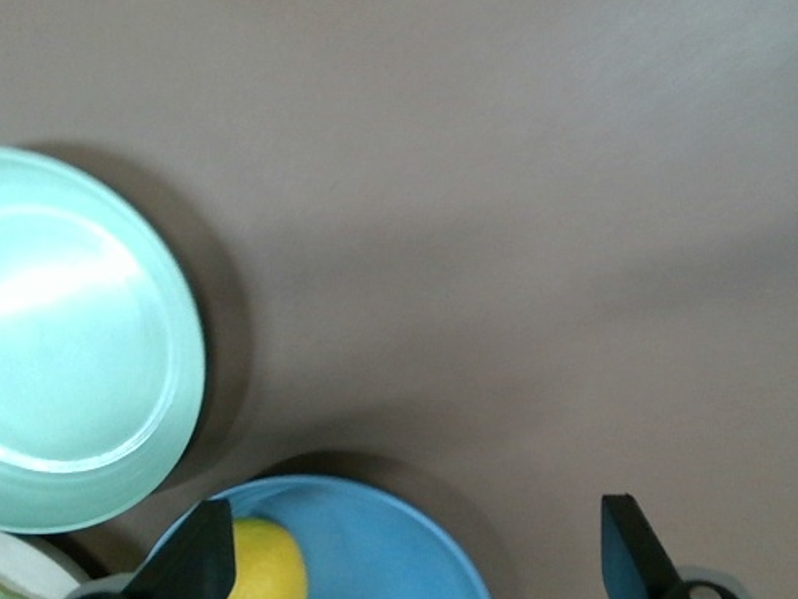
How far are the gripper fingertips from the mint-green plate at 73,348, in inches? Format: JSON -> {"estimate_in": 9}
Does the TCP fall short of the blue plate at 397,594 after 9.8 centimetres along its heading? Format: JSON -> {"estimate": true}
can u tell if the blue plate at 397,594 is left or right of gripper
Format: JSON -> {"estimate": "left"}
